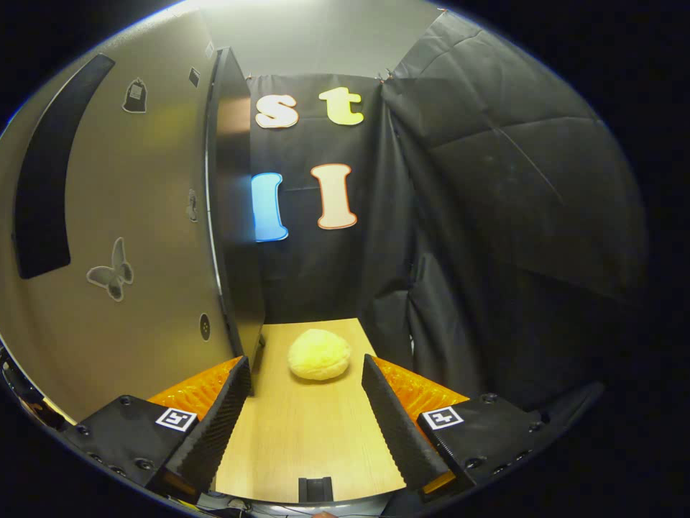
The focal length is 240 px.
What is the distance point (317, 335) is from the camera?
0.56m

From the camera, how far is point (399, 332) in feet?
3.12

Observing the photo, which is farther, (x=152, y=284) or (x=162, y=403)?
(x=152, y=284)

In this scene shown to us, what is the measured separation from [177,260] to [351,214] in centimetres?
79.8

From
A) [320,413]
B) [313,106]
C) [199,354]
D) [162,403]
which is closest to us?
[162,403]

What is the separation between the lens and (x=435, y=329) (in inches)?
31.44

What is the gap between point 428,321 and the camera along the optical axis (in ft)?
2.77

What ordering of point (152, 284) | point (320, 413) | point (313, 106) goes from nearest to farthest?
point (152, 284) < point (320, 413) < point (313, 106)

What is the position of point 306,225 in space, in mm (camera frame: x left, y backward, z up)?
(148, -873, 149)

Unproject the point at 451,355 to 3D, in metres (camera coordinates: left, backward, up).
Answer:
(-0.415, -0.716, -0.395)

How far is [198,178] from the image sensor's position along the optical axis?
0.26m

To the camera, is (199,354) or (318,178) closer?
(199,354)

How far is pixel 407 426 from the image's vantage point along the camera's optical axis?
6.4cm

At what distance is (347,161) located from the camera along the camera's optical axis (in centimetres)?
89.3

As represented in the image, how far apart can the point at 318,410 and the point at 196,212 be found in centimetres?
50.1

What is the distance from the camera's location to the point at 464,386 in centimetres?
63.8

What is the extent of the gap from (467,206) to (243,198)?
0.62 metres

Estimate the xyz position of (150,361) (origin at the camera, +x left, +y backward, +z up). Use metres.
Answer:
(0.160, -0.121, -0.101)

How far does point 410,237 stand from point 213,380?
3.132ft

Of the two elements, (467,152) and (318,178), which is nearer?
(467,152)

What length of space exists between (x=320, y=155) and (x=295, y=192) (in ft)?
0.72

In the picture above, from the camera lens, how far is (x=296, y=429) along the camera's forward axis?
0.34 meters

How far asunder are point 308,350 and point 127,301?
46.8 cm
